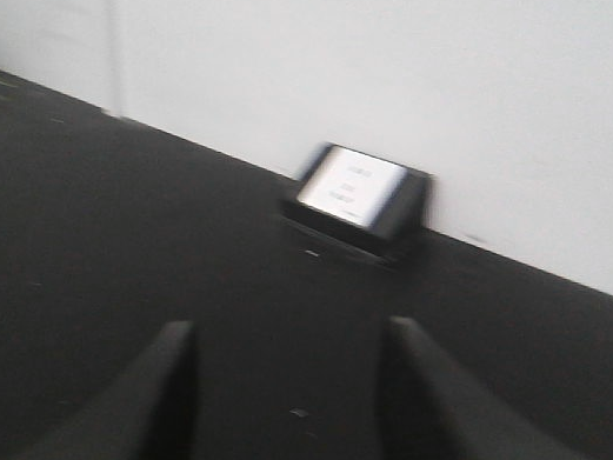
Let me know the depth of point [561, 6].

19.5 inches

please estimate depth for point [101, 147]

32.9 inches

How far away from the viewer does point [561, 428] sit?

16.9 inches

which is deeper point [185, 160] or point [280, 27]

point [185, 160]

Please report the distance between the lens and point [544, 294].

22.4 inches

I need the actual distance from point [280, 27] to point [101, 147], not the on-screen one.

13.0 inches

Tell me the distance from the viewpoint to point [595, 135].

20.5 inches

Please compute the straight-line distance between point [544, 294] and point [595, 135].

6.1 inches

